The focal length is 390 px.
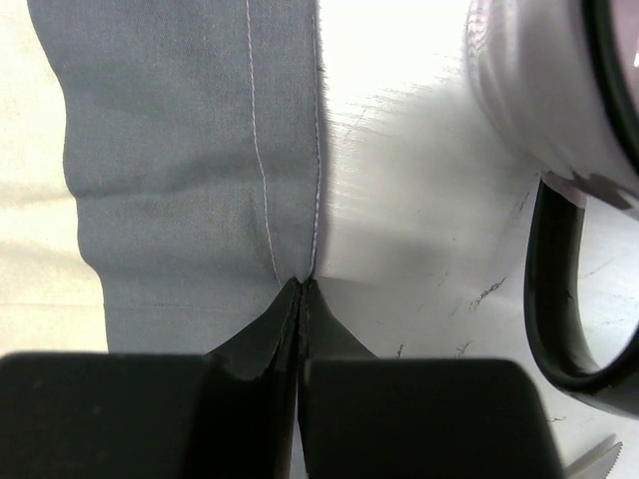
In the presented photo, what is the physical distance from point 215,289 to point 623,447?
0.546ft

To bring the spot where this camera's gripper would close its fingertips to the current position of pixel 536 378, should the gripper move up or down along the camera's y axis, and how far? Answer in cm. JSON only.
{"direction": "down", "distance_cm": 3.3}

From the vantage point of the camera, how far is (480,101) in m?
0.115

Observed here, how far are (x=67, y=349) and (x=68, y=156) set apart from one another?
0.305ft

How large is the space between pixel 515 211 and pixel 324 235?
62 millimetres

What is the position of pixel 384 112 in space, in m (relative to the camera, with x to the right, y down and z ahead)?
(0.020, -0.041, 0.121)

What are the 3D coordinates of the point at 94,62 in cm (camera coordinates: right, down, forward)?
(-7.5, -6.1, 12.9)

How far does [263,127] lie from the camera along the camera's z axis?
0.128 meters

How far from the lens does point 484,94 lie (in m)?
0.114

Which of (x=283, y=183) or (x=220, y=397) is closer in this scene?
(x=220, y=397)

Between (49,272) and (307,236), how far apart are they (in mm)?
116

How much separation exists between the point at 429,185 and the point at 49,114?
5.40 inches

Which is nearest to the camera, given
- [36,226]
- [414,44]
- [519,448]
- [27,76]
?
[519,448]

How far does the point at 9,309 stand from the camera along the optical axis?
178 millimetres

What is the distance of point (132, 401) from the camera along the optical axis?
0.031m

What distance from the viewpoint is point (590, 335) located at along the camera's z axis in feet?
0.440

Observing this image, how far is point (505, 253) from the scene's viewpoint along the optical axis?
0.129 m

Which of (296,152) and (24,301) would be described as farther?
(24,301)

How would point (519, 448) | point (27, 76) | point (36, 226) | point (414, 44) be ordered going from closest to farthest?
1. point (519, 448)
2. point (414, 44)
3. point (27, 76)
4. point (36, 226)

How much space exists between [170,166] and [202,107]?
0.080 feet

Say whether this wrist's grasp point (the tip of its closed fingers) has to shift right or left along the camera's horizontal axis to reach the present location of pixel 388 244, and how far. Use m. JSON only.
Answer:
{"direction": "right", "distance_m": 0.030}

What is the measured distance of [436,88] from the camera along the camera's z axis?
0.117 metres

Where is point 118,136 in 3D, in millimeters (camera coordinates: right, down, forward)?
(-72, -39, 138)

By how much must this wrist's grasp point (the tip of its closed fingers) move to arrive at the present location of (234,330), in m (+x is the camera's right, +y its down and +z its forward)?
(-0.029, 0.018, 0.011)

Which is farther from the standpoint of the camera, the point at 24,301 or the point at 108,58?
the point at 24,301

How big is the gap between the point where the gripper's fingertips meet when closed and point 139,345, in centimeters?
8.2

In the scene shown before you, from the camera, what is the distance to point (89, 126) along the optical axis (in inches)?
5.46
